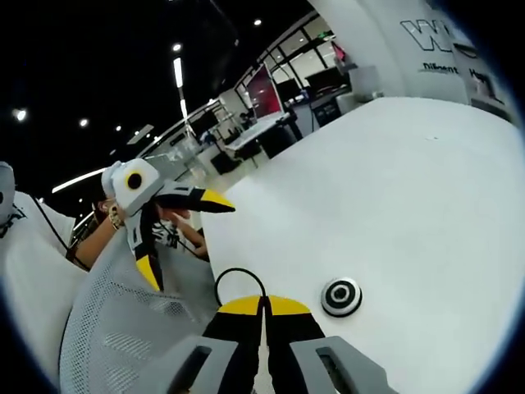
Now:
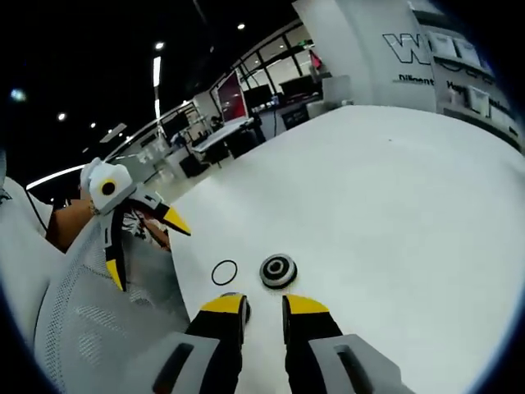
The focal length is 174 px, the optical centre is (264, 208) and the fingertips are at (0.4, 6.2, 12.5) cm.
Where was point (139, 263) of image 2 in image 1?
[175, 271]
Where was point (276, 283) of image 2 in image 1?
[340, 312]
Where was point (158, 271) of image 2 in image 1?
[197, 280]
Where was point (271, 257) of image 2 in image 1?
[335, 280]
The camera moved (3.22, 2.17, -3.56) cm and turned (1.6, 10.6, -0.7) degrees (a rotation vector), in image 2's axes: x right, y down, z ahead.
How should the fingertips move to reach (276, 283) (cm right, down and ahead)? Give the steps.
In image 1: (340, 312)
Lens distortion: too large to triangulate
Estimated depth ≈ 17.8 cm
Right of the camera ≈ 1.3 cm
Down from the camera ≈ 8.3 cm
From the fingertips = (right, down, depth) - fingertips = (1.3, 8.3, 17.8) - (0.4, 6.2, 12.5) = (0.9, 2.1, 5.3) cm
If I closed now, would that point be between the fingertips? no
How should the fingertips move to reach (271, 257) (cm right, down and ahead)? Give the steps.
In image 1: (335, 280)
Lens distortion: too large to triangulate
Estimated depth ≈ 20.3 cm
Right of the camera ≈ 0.9 cm
Down from the camera ≈ 5.9 cm
From the fingertips = (right, down, depth) - fingertips = (0.9, 5.9, 20.3) - (0.4, 6.2, 12.5) = (0.5, -0.3, 7.8) cm
If I closed now, would that point be between the fingertips? no
